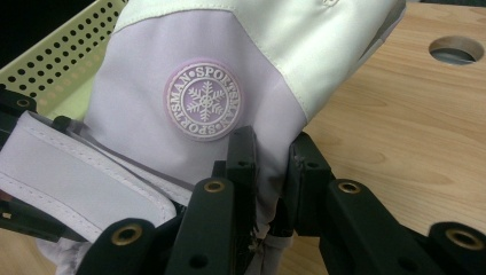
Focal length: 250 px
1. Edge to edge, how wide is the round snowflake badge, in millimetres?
approx. 27mm
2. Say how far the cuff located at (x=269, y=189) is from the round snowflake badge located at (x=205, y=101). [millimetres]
approx. 41mm
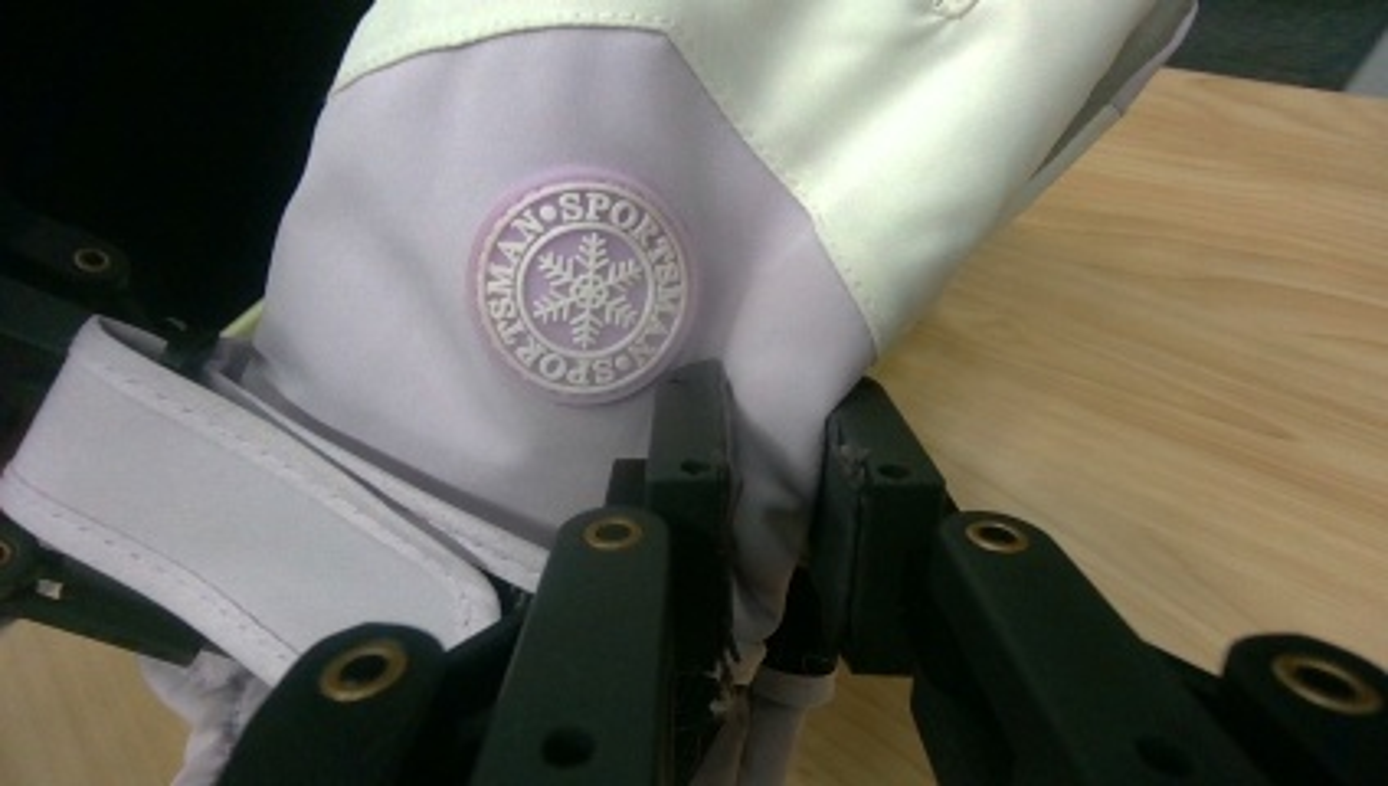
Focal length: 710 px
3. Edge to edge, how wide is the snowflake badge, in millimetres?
approx. 27mm
